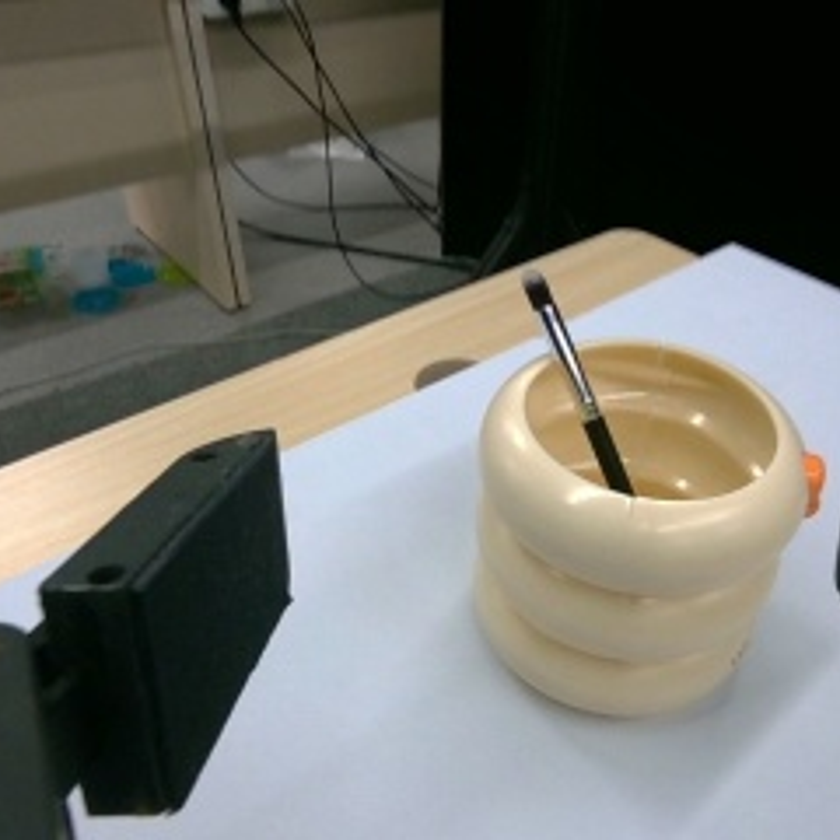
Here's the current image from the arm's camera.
Q: How much jaw opening does the holder near 638,526 require?
A: 9.5 centimeters
Q: If you stretched a string from the brush near 582,390 straight to the holder near 638,526, how long would it be?
A: 6.4 centimeters
